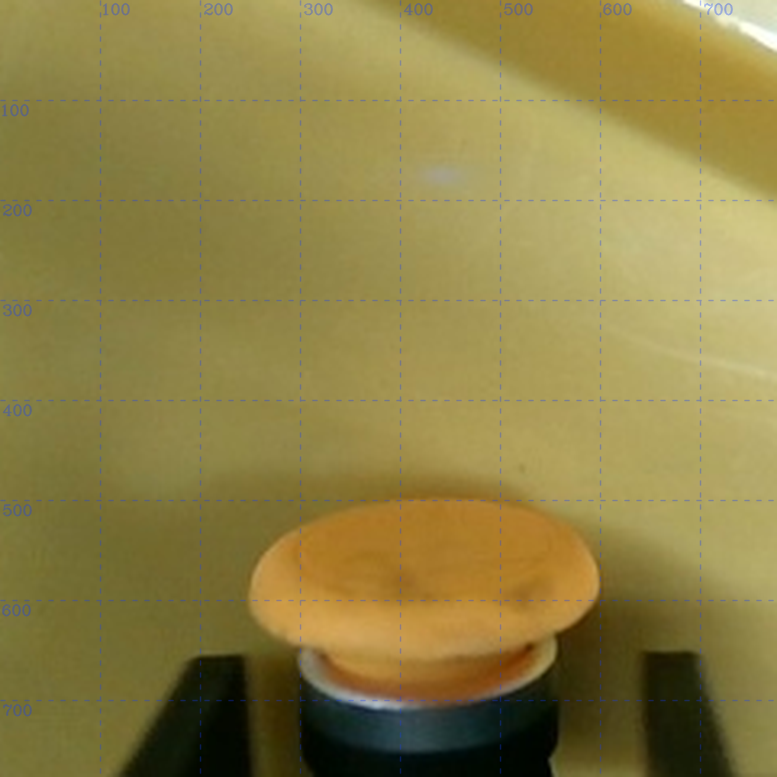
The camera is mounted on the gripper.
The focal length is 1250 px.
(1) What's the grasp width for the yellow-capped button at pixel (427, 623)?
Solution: That'd be about 0.04 m.
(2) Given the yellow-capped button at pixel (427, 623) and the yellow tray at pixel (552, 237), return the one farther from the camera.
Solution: The yellow tray is deeper.
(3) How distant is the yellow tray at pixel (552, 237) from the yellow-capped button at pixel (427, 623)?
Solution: 0.05 m or so.
